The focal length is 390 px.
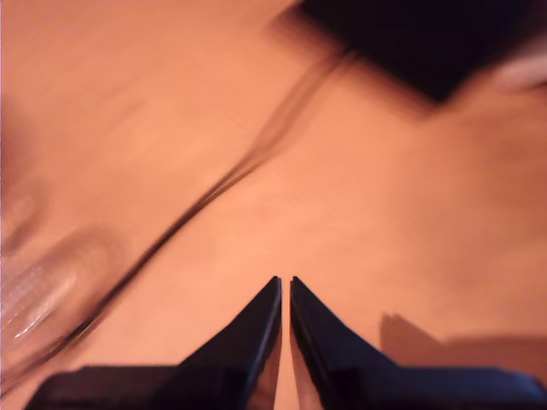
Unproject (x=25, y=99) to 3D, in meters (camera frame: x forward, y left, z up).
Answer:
(0.374, 0.243, 0.101)

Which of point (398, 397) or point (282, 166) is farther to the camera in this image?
point (282, 166)

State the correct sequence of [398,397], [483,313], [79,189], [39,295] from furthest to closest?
[79,189]
[39,295]
[483,313]
[398,397]

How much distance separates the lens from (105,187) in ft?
1.066

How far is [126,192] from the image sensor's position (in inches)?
12.65

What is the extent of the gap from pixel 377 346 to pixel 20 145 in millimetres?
344

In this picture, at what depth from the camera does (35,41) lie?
0.408 meters

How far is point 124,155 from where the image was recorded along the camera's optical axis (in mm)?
337

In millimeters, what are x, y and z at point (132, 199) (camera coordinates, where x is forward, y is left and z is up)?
(318, 120, 5)

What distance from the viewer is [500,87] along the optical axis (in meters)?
0.335

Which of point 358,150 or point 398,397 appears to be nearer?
point 398,397

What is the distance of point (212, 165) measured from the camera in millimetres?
326

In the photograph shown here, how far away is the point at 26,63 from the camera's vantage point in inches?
15.55

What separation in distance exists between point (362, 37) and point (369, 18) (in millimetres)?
24

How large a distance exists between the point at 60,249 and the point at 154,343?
11.0 centimetres

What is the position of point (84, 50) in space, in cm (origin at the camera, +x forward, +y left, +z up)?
(39.6, 19.7, 15.7)

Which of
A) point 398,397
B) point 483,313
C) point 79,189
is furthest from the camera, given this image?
point 79,189

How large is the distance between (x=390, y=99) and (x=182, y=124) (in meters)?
0.184

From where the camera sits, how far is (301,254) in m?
0.287

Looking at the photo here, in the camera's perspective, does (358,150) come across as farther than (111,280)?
Yes

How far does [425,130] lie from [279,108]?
0.410ft

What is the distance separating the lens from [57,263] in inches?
11.78

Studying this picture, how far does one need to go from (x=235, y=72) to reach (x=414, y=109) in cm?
16.6
